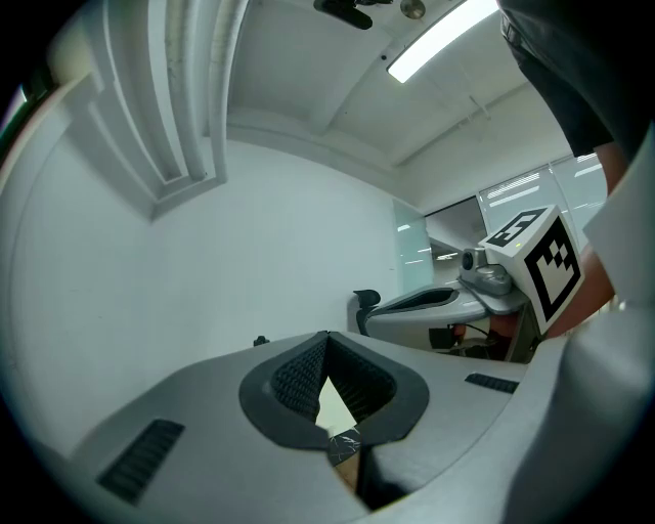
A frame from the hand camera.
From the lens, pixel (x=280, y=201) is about 1.3 metres away.
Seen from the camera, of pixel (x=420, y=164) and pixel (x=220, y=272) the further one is pixel (x=420, y=164).
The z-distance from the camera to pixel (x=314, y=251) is 1.4 metres.
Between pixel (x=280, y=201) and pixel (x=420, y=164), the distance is 2.8 metres.
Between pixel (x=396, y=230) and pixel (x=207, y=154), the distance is 2.4 metres.
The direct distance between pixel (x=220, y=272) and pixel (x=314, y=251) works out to 0.8 metres.
